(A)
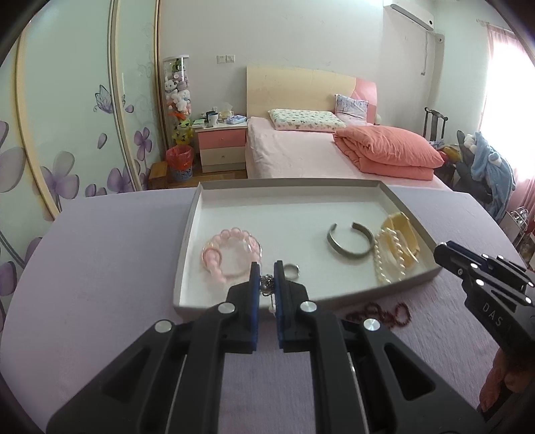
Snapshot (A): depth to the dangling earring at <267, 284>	0.4 ft
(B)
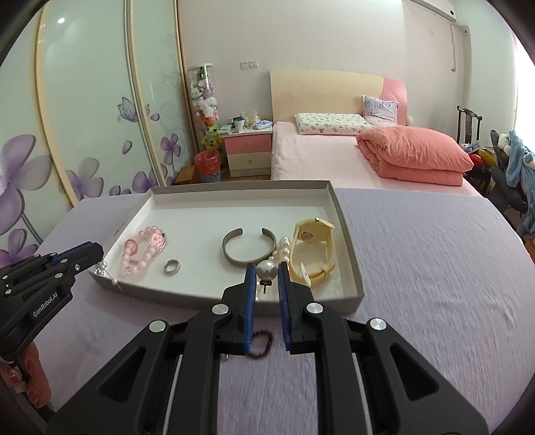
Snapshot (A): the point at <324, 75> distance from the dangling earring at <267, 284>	7.2 ft
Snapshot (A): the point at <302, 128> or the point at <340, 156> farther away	the point at <302, 128>
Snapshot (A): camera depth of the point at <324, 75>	5.4 ft
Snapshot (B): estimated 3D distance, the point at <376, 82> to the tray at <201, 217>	7.1 ft
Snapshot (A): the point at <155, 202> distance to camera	1.0 ft
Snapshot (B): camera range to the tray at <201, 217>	1.0 ft
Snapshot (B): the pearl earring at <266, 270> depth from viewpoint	0.4 ft
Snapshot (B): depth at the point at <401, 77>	4.8 ft
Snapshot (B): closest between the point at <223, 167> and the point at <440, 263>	the point at <440, 263>
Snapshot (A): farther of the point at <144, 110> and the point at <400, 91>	the point at <400, 91>
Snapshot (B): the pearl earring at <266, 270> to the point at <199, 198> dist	0.8 ft
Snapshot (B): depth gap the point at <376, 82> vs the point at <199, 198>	3.9 ft
